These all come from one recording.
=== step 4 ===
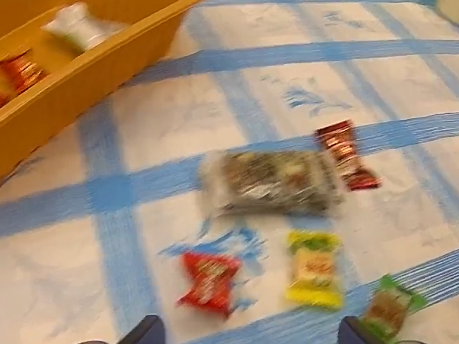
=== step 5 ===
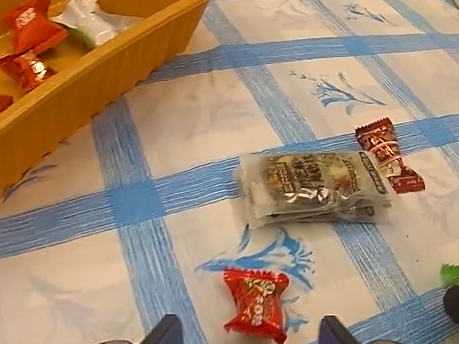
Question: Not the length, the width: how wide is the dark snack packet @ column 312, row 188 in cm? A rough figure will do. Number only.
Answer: 4

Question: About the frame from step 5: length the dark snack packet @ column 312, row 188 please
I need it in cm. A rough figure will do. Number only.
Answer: 8

